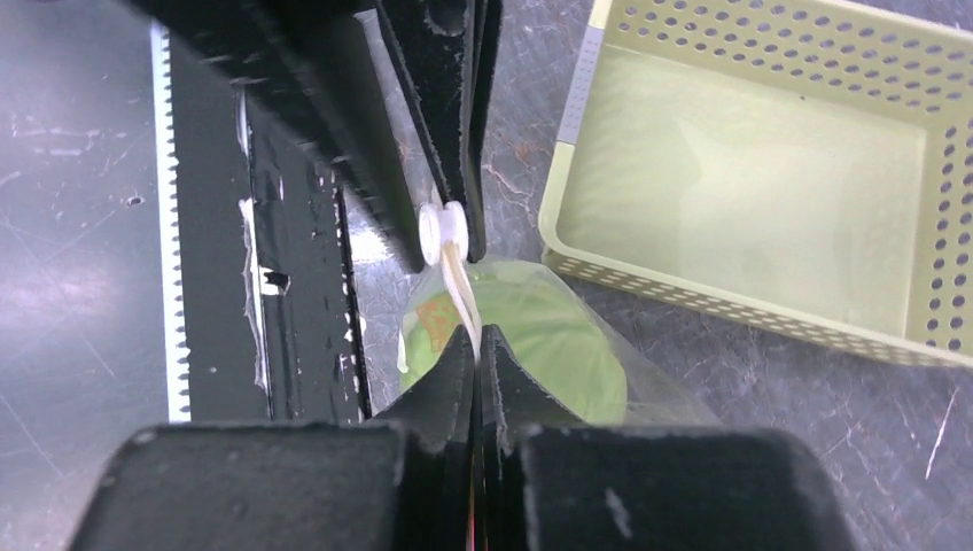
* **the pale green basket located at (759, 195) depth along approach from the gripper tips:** 0.200 metres
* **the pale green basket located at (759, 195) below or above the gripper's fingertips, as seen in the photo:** above
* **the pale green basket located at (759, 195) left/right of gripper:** right
